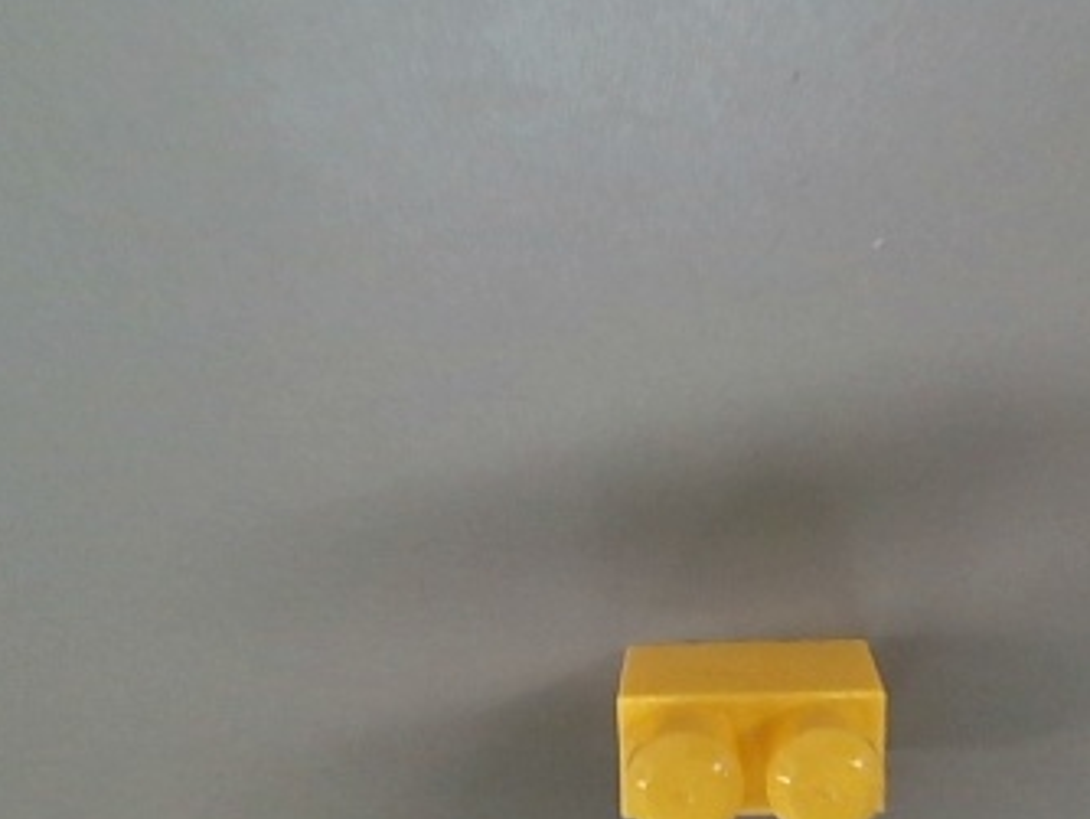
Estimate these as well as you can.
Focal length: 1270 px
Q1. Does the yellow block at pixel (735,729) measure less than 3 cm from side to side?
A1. no

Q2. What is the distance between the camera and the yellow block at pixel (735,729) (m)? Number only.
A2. 0.293

